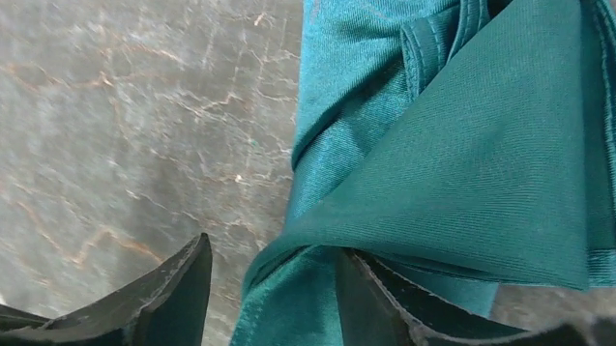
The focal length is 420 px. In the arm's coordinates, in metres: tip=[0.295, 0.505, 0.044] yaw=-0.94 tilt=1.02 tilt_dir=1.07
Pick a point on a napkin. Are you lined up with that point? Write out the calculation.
Napkin: pixel (487, 186)
Where the gripper would land, going straight down: (271, 243)
Gap right in the picture ≈ 0.070 m
Gap up in the picture ≈ 0.019 m
Picture right, in the arm's axes = (cos(yaw), sin(yaw)) = (cos(-0.94), sin(-0.94)) = (0.590, -0.808)
Picture up, in the arm's axes = (-sin(yaw), cos(yaw)) = (0.808, 0.590)
Move = gap right × picture right + gap up × picture up = 0.070 × (0.590, -0.808) + 0.019 × (0.808, 0.590) = (0.057, -0.045) m
Target = tip + move = (0.295, 0.505) + (0.057, -0.045) = (0.352, 0.460) m
Length of the move = √(0.057² + (-0.045)²) = 0.073 m
Lined up (within 0.02 m)? 0.073 ≥ 0.02, so no
